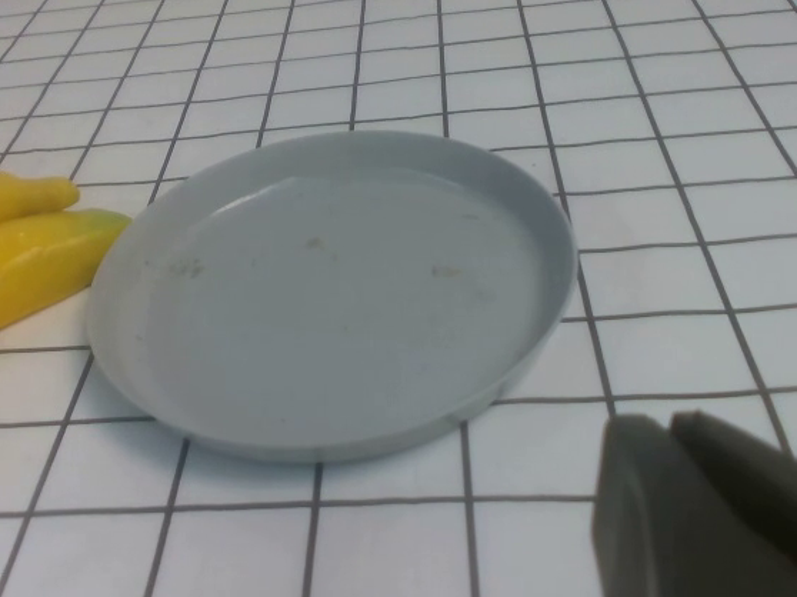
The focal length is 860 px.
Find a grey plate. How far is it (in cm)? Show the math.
Pixel: (324, 294)
Edge pixels: (87, 325), (576, 270)
Size in pixels = sqrt((576 - 87)**2 + (325 - 270)**2) = 492 px
Physical size ~ 18.3 cm
Depth = focal length * physical size / size in pixels = 860 * 18.3 / 492 = 32.0 cm
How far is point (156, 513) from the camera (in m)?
0.277
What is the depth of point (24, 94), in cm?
50.0
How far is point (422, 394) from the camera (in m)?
0.296
